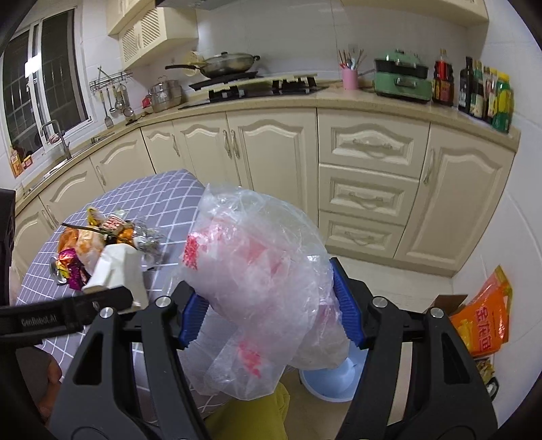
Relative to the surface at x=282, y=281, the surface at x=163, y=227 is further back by 19.7 centimetres.
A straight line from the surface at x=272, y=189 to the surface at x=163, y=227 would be 72.2 centimetres long.
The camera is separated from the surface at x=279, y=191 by 96.7 centimetres.
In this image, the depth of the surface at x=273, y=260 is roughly 9.3 centimetres.
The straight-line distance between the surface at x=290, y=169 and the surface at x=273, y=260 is 80.3 centimetres.
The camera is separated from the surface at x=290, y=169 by 87.0 centimetres.
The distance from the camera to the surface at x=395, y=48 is 72.5 centimetres.
